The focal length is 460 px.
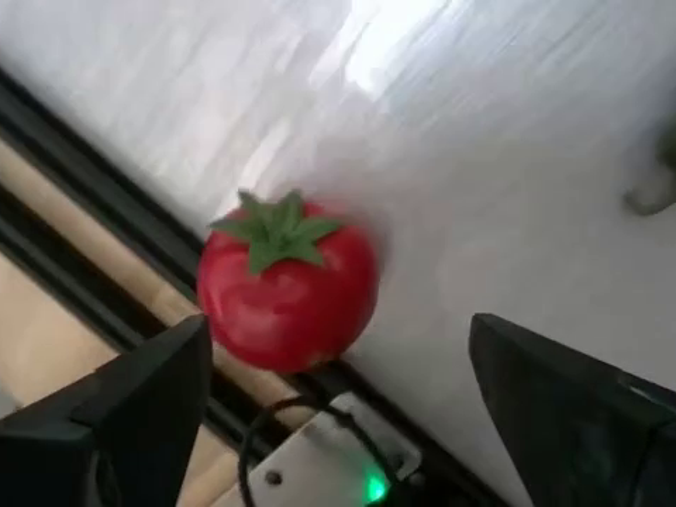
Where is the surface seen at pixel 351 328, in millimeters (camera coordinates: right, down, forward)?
(4, 27, 162)

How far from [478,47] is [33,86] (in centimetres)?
19.7

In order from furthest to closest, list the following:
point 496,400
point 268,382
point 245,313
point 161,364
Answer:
1. point 268,382
2. point 245,313
3. point 496,400
4. point 161,364

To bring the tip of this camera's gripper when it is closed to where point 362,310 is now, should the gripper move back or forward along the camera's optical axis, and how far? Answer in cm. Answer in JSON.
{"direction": "forward", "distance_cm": 5.4}

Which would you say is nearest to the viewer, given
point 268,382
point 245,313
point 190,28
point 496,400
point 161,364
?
point 161,364

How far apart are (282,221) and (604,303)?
137 millimetres

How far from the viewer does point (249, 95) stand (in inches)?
7.50

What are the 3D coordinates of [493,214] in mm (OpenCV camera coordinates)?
(62, -16, 191)

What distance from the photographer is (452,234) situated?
19.5 centimetres

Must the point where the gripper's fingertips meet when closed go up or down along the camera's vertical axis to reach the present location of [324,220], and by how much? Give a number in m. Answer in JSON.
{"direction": "up", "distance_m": 0.032}

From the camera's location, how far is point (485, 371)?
0.333ft

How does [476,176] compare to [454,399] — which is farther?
[454,399]

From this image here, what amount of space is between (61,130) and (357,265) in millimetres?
154

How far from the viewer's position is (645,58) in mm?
169

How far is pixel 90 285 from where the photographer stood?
20.9 centimetres

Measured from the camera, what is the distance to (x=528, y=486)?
0.088 meters

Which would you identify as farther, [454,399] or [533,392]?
[454,399]

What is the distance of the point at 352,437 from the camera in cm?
20.7

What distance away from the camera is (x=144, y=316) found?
0.212m

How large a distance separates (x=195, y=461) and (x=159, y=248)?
112 mm

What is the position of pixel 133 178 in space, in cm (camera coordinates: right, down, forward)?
(-9.7, -3.6, 20.7)

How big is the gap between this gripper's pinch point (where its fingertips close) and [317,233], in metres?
0.052

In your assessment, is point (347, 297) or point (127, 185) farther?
point (127, 185)

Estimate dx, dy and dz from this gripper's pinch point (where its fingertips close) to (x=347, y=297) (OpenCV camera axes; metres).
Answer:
(0.002, -0.005, 0.046)

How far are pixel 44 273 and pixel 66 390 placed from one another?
178 millimetres

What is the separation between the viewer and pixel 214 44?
0.613 feet

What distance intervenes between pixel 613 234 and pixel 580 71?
6.3 centimetres
